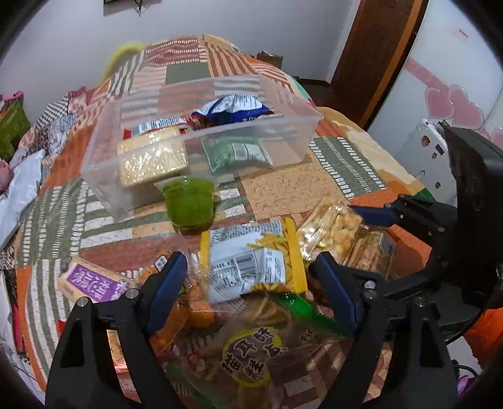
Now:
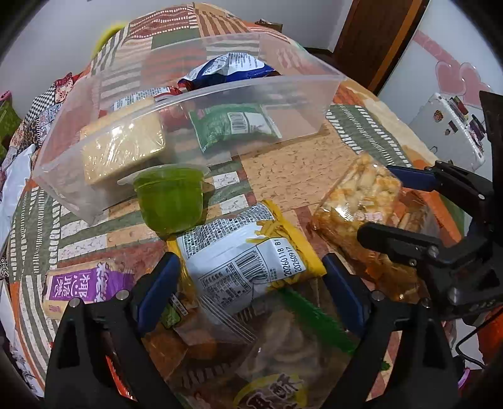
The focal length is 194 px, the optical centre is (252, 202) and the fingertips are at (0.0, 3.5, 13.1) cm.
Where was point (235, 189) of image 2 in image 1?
[236, 200]
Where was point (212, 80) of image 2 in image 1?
[221, 117]
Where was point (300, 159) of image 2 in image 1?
[286, 181]
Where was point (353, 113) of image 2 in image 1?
[335, 144]
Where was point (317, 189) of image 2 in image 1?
[298, 204]
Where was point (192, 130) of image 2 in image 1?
[204, 155]
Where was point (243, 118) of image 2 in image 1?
[243, 148]
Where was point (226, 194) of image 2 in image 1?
[229, 204]
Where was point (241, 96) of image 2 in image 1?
[243, 131]
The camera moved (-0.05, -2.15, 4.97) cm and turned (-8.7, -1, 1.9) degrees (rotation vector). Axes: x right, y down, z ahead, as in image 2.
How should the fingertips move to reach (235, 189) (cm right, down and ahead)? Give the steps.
In image 1: (236, 200)
Lens distortion: small
With the camera's turn undone = (236, 200) rotated by (8.7, 1, -1.9) degrees = (239, 171)
Shift in y = 171 - 189 = -18 px
Pixels from centre = 171 - 202 = -31 px
Depth = (focal length · move down - pixels from centre · move ahead) / shift = (194 · (-2.15) - (-31) · 4.97) / (-18) = (-417.1 - (-154.07)) / (-18) = -263.03 / (-18) = 14.6 cm
Right of the camera = (x - centre x) · depth / focal length = (235 - 252) · 14.6 / 194 = -1.3 cm
Down from the camera = (y - centre y) · depth / focal length = (189 - 202) · 14.6 / 194 = -1.0 cm
Offset = (right, down, depth) - fingertips = (-1.3, -1.0, 14.6) - (0.0, 3.5, 13.1) = (-1.3, -4.5, 1.5) cm
Between the fingers? no
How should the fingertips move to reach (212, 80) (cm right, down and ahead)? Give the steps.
In image 1: (221, 117)
Lens distortion: too large to triangulate
Depth by eye ≈ 17.3 cm
Right of the camera ≈ -4.2 cm
Down from the camera ≈ -13.0 cm
Offset = (right, down, depth) - fingertips = (-4.2, -13.0, 17.3) - (0.0, 3.5, 13.1) = (-4.2, -16.5, 4.2) cm
Between the fingers? no
